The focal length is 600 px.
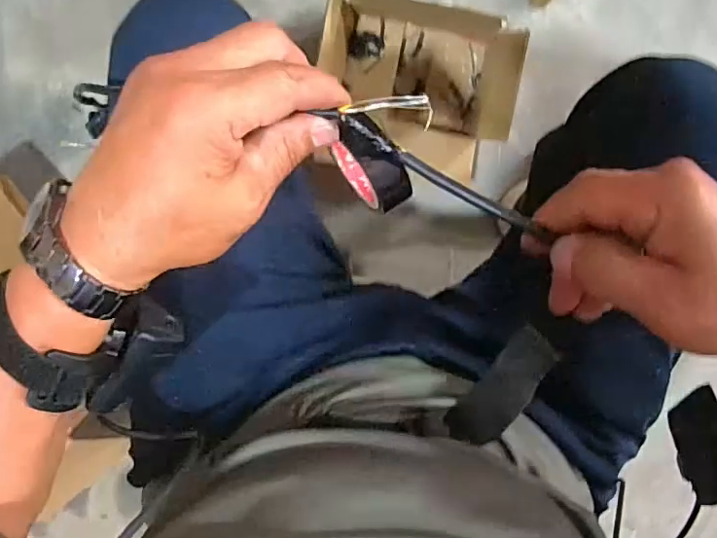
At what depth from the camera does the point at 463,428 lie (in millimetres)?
337

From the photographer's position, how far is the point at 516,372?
0.350 meters

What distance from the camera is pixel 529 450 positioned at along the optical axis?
1.132 feet

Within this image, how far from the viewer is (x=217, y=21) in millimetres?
409

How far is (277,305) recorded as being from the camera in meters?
0.407

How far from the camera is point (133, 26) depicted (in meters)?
0.406

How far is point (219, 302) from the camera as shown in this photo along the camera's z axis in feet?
1.281

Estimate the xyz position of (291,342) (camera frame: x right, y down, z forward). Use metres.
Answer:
(-0.045, 0.050, 0.404)

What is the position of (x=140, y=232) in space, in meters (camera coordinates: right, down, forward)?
(-0.085, -0.015, 0.224)

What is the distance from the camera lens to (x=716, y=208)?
21.2 cm

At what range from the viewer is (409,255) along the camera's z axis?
2.784 ft

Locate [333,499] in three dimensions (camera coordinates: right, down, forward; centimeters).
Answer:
(-1.0, 11.0, 27.2)
